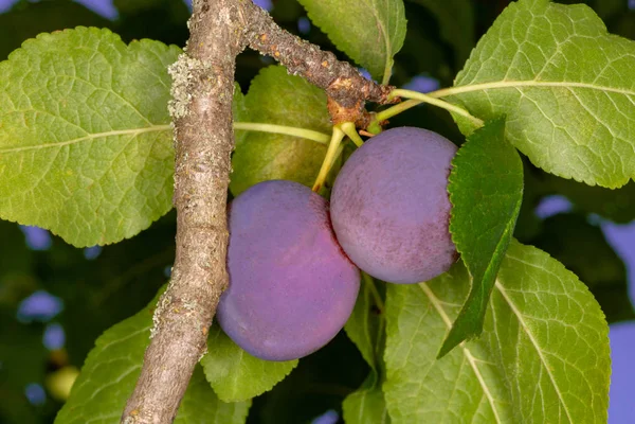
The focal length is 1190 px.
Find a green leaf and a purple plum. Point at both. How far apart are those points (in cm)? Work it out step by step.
Green leaf: pixel (483, 218), depth ≈ 27.1 cm
Purple plum: pixel (285, 274), depth ≈ 28.6 cm
Offset in the image plane ≈ 4.8 cm
Depth offset = 28.6 - 27.1 = 1.5 cm
Total distance = √(offset in the image plane² + depth offset²) = √(4.8² + 1.5²) = 5.0 cm
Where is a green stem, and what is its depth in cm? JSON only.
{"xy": [436, 103], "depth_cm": 31.1}
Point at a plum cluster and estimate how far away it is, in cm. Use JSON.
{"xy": [329, 254], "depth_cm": 29.2}
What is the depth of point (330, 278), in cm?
29.1
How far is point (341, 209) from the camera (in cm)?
28.9
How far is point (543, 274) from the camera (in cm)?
32.7
